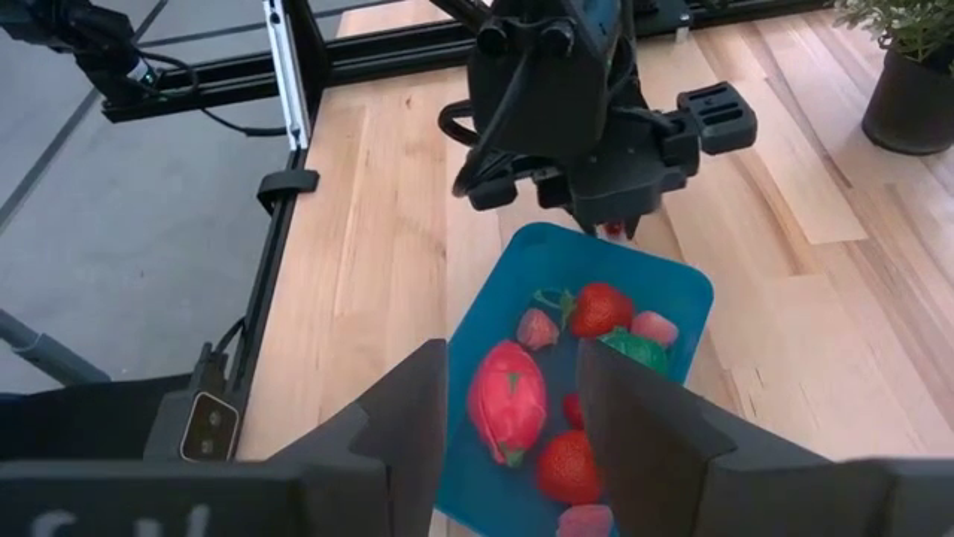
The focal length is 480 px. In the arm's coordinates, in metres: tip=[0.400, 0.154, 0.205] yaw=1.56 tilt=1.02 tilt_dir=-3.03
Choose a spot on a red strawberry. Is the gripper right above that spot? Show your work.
Red strawberry: at (509, 390)
Where the gripper would land: (564, 517)
Error right in the picture ≈ -0.024 m
Error up in the picture ≈ 0.065 m
Picture right, in the arm's axes = (cos(yaw), sin(yaw)) = (cos(1.56), sin(1.56)) = (0.011, 1.000)
Picture up, in the arm's axes = (-sin(yaw), cos(yaw)) = (-1.000, 0.011)
Move = error right * picture right + error up * picture up = -0.024 * (0.011, 1.000) + 0.065 * (-1.000, 0.011) = (-0.065, -0.023) m
Target = tip + move = (0.400, 0.154) + (-0.065, -0.023) = (0.335, 0.131) m
Distance to move = sqrt((-0.065)^2 + (-0.023)^2) = 0.069 m
Lined up (within 0.02 m)? 0.069 >= 0.02, so no
